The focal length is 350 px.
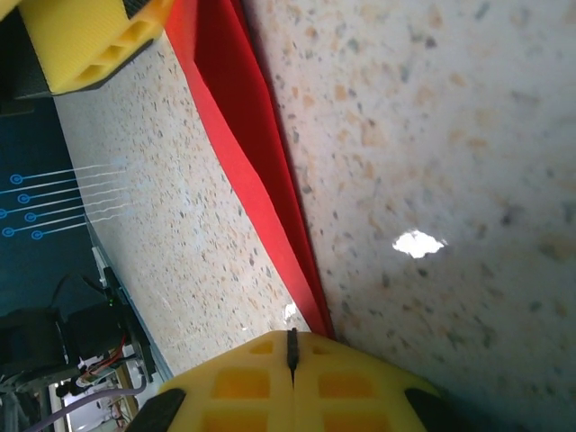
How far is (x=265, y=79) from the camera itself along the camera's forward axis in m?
0.081

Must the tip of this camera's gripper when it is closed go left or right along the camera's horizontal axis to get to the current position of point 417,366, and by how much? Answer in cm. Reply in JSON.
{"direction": "right", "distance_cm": 2.3}

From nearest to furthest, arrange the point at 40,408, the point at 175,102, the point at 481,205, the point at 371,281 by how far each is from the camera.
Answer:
the point at 481,205
the point at 371,281
the point at 175,102
the point at 40,408

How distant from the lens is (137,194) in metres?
0.232

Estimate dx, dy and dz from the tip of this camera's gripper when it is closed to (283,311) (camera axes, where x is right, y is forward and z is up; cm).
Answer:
(-0.3, 1.2, 0.7)

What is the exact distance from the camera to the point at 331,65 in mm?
63

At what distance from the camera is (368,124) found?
6.0cm

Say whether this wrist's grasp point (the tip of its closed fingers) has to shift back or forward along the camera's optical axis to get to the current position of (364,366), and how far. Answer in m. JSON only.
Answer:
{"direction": "back", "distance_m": 0.022}

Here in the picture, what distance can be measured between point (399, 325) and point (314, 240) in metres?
0.026

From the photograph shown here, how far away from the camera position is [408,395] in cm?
6.0

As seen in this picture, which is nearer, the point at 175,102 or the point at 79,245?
the point at 175,102

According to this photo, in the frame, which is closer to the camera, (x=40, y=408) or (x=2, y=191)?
(x=40, y=408)

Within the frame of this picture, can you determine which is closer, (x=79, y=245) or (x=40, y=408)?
(x=40, y=408)

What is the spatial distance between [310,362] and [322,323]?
14 mm

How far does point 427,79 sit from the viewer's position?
0.050 m

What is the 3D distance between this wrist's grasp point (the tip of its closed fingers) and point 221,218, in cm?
5.3

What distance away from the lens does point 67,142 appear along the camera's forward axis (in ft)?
1.938

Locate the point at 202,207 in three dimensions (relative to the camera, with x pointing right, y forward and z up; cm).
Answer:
(-3.4, 13.7, 0.5)

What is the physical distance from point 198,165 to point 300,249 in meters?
0.064

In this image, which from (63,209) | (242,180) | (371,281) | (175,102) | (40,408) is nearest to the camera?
(371,281)

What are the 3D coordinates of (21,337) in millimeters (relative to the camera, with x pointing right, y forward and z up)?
(-295, 384, -129)

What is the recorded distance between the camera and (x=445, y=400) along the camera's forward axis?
0.205 feet

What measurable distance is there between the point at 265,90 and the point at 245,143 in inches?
0.52

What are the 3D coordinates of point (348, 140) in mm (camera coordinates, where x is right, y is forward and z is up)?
(11, 65, 15)

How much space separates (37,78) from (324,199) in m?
0.107

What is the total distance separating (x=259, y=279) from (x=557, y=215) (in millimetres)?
85

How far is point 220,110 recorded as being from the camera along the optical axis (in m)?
0.086
